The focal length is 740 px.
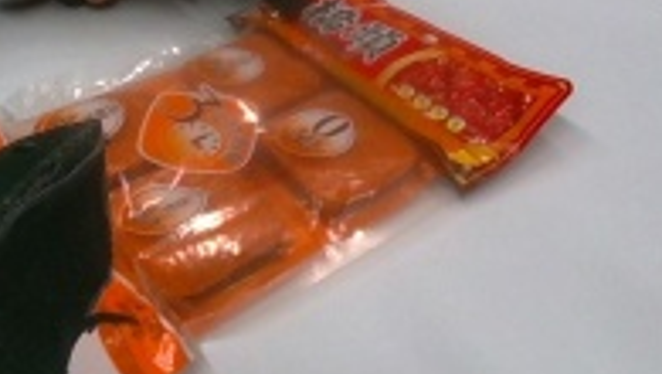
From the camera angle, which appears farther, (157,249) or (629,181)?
(629,181)

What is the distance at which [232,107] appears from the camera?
0.353 meters

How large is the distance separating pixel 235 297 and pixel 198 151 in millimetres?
70

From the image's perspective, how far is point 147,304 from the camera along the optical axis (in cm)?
27.2

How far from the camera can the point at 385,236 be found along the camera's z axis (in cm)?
32.7

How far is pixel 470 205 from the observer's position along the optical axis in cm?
34.3

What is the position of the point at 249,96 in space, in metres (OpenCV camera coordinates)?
(-0.040, -0.045, 0.361)

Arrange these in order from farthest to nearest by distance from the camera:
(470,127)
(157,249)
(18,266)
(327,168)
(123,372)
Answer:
1. (470,127)
2. (327,168)
3. (157,249)
4. (123,372)
5. (18,266)

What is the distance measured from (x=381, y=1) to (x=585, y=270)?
20.4 cm

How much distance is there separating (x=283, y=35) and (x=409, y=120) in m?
0.100

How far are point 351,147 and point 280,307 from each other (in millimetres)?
84

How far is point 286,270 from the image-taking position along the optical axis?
308 mm

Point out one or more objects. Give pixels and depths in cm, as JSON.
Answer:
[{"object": "tabletop", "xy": [565, 334], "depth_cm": 29.5}, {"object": "snack packet", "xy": [297, 137], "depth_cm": 34.0}]

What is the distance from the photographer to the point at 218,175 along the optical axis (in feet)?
1.045

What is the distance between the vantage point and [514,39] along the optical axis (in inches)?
17.76

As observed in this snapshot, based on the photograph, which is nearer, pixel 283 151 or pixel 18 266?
pixel 18 266

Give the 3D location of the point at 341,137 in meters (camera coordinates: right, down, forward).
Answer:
(0.005, -0.023, 0.342)

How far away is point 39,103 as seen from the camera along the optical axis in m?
0.375
